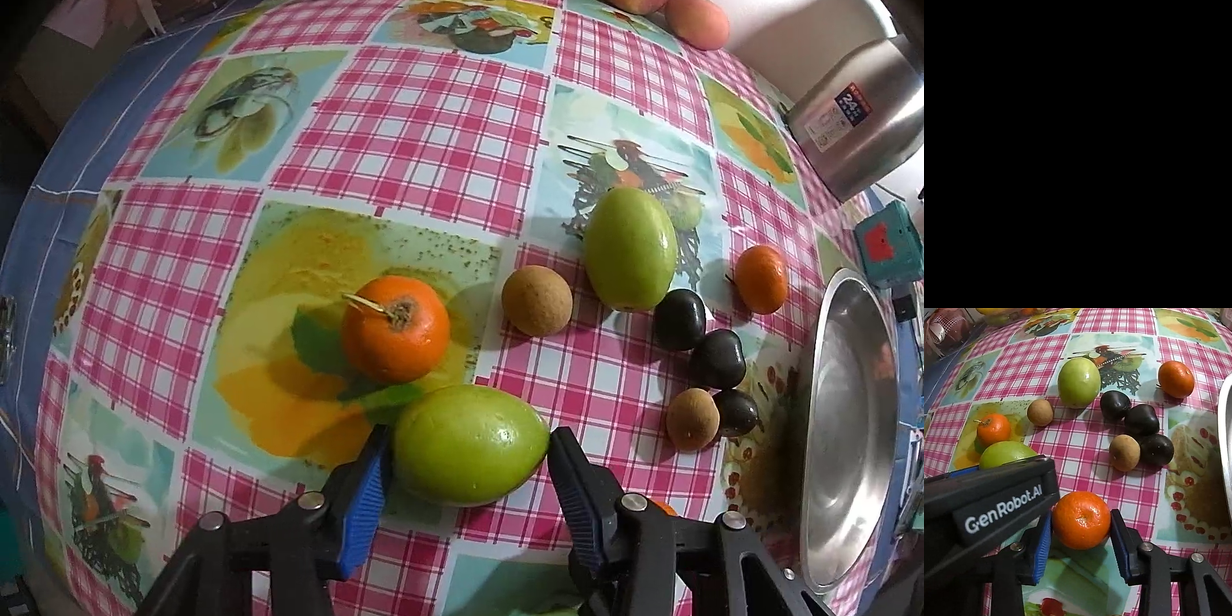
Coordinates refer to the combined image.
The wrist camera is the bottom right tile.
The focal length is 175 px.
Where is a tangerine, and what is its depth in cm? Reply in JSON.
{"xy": [1081, 520], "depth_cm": 10.1}
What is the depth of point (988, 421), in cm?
14.6
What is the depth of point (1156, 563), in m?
0.06
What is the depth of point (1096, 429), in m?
0.15
